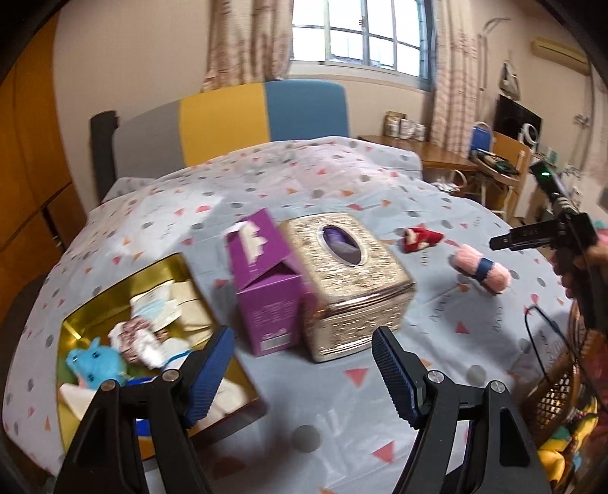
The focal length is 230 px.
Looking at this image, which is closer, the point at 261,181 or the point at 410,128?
the point at 261,181

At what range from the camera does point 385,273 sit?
9.07 inches

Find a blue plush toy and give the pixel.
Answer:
(97,365)

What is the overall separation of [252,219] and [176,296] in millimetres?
165

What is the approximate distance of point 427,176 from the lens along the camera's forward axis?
3.320 ft

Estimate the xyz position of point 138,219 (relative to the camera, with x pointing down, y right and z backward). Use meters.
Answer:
(-0.124, -0.432, -0.500)

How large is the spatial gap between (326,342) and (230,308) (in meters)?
0.159

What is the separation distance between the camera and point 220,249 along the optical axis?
428 millimetres

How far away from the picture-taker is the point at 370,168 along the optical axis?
62.3 cm

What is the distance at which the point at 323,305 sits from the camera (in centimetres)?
20.8

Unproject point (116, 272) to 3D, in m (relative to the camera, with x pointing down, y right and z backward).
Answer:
(0.014, -0.399, -0.384)

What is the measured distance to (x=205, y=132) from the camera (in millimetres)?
806

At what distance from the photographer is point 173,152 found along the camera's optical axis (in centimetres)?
80.8

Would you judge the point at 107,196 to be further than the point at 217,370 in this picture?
Yes

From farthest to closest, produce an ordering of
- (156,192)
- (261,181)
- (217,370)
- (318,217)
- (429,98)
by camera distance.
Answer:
(429,98)
(261,181)
(156,192)
(318,217)
(217,370)

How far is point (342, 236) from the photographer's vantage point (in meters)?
0.279

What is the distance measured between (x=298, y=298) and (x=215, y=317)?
107mm

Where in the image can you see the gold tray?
[72, 323]

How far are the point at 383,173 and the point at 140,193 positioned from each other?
33.02 inches
